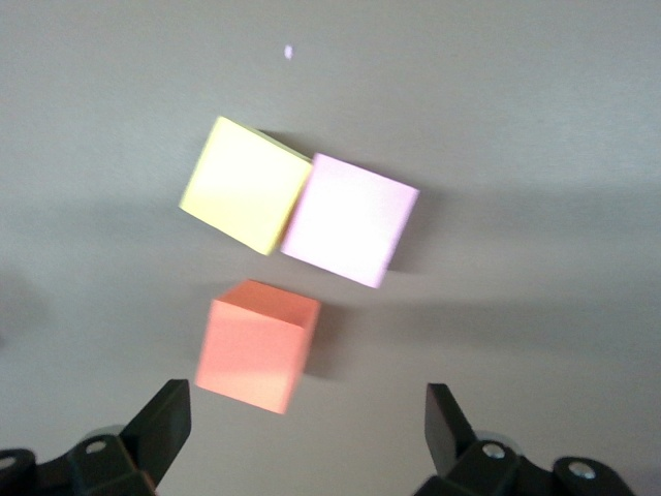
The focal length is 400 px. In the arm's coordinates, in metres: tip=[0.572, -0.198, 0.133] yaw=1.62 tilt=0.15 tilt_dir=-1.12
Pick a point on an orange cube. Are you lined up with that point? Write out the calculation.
Orange cube: pixel (255, 344)
Where the gripper would land: (345, 307)
Error right in the image ~ -0.050 m
Error up in the image ~ -0.008 m
Image right, in the arm's axes = (cos(yaw), sin(yaw)) = (cos(1.62), sin(1.62)) = (-0.049, 0.999)
Image up, in the arm's axes = (-sin(yaw), cos(yaw)) = (-0.999, -0.049)
Move = error right * image right + error up * image up = -0.050 * (-0.049, 0.999) + (-0.008) * (-0.999, -0.049) = (0.010, -0.050) m
New position = tip + move = (0.572, -0.198) + (0.010, -0.050) = (0.582, -0.248) m
Distance to move = sqrt(0.010**2 + (-0.050)**2) = 0.051 m
Lined up (within 0.02 m)? 0.051 >= 0.02, so no
